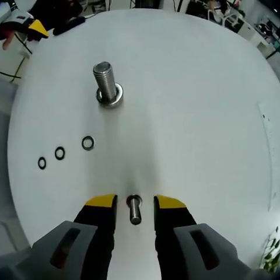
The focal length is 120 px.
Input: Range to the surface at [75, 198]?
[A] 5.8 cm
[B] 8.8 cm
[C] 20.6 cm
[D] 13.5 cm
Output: D
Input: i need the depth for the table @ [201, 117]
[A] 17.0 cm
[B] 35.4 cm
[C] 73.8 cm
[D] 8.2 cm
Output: A
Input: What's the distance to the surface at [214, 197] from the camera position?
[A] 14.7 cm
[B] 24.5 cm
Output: A
